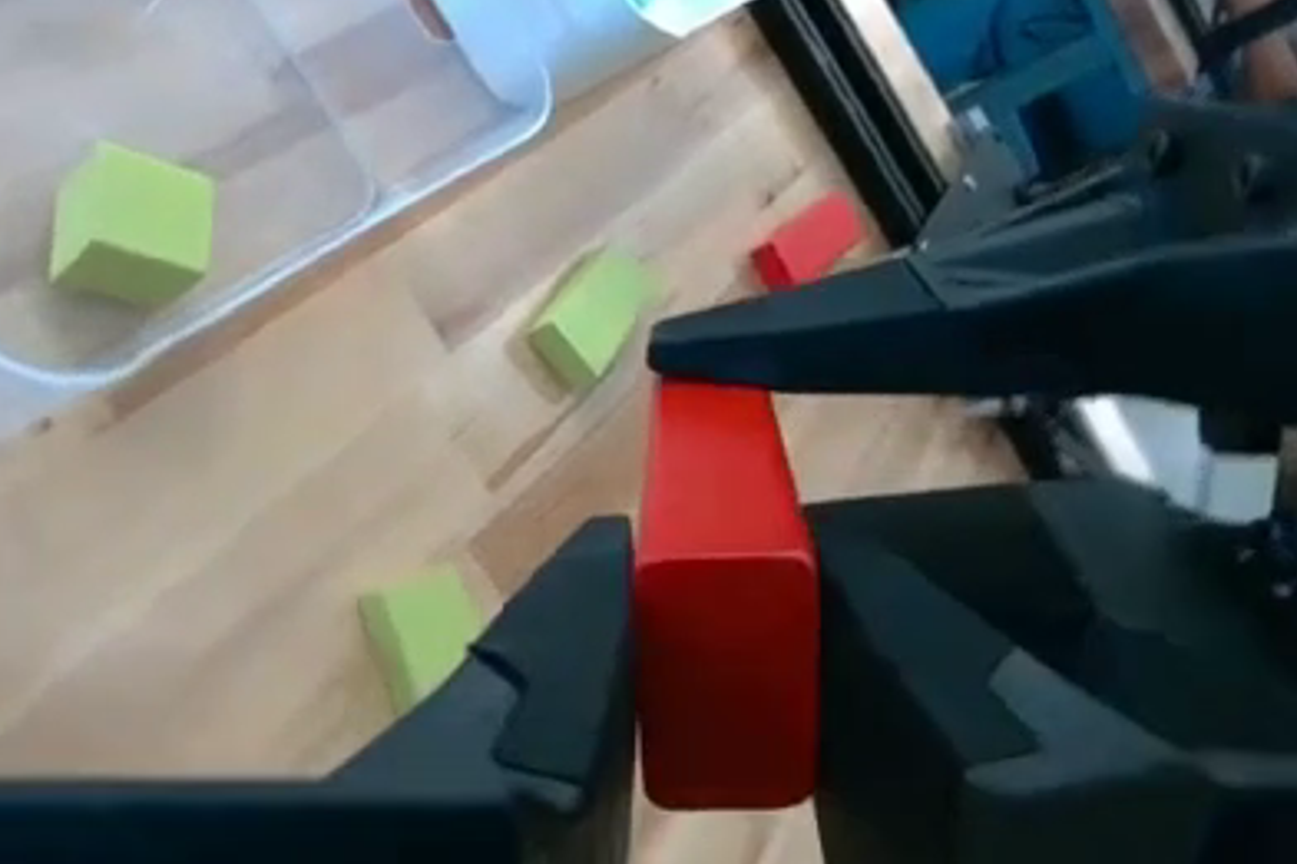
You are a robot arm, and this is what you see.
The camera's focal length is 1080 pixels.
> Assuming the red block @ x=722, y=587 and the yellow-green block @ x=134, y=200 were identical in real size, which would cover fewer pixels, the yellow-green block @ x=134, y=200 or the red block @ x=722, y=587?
the yellow-green block
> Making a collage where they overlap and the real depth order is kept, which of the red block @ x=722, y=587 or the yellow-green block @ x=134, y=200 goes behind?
the yellow-green block
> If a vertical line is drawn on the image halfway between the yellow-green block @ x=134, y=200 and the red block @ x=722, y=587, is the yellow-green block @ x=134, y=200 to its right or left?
left
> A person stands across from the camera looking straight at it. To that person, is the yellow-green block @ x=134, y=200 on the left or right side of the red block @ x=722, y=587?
right
